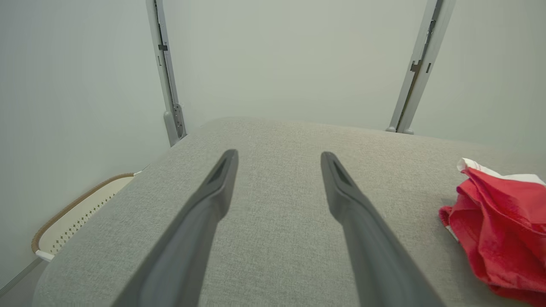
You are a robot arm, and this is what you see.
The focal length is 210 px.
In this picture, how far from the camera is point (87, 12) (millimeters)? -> about 508 mm
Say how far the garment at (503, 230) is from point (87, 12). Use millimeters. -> about 881 mm
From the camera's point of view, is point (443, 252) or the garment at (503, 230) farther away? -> point (443, 252)
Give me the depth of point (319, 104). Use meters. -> about 0.883 m
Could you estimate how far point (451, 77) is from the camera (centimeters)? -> about 73.1 cm
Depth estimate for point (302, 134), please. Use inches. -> about 18.2 in
